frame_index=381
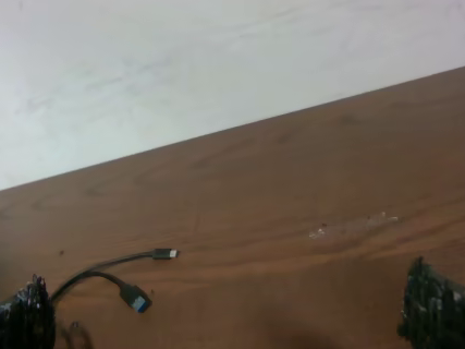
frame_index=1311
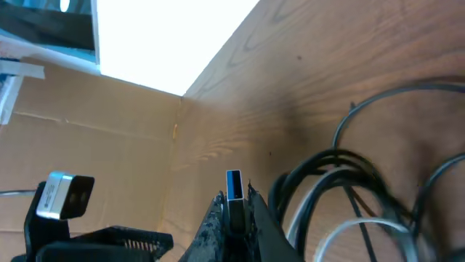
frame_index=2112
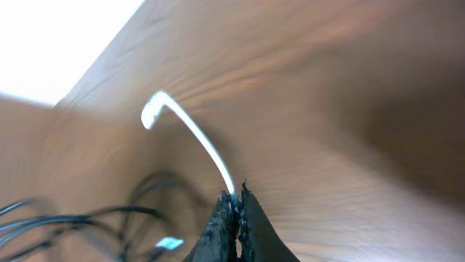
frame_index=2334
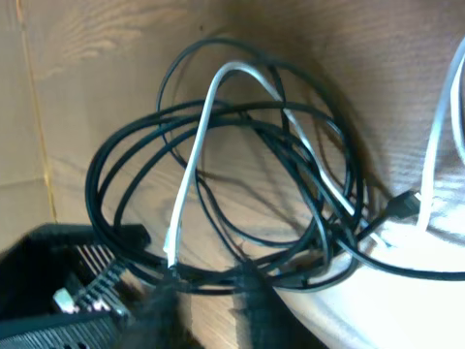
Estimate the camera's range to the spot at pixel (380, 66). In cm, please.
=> 18.1
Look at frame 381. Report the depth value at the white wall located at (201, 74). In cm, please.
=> 57.7
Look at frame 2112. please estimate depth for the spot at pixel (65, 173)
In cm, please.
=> 62.9
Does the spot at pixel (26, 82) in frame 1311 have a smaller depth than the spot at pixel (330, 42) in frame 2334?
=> no
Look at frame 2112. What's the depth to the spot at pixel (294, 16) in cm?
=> 22.1
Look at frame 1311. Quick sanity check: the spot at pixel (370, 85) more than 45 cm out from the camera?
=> no
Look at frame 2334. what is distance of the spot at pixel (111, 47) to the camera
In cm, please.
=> 40.6
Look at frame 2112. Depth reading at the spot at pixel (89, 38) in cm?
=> 62.1
